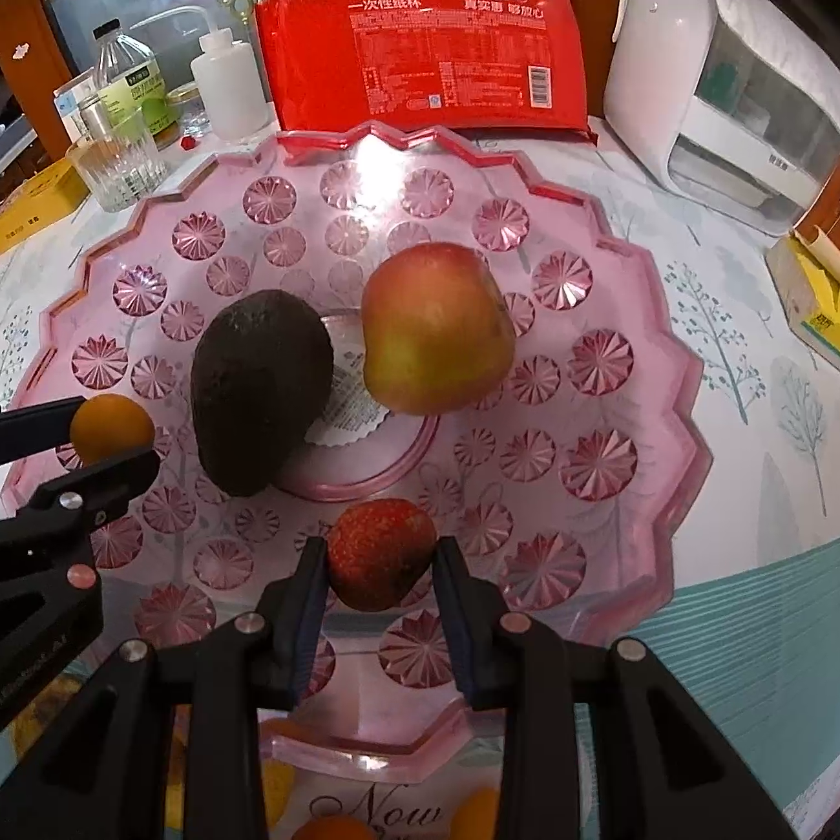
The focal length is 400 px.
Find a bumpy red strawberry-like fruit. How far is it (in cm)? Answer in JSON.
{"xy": [384, 541], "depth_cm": 10.2}
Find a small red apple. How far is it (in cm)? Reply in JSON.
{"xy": [434, 313], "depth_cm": 12.3}
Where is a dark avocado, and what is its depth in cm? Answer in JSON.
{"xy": [262, 366], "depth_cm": 13.1}
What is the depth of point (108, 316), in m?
0.153
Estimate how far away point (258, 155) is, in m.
0.166
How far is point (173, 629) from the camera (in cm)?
10.5
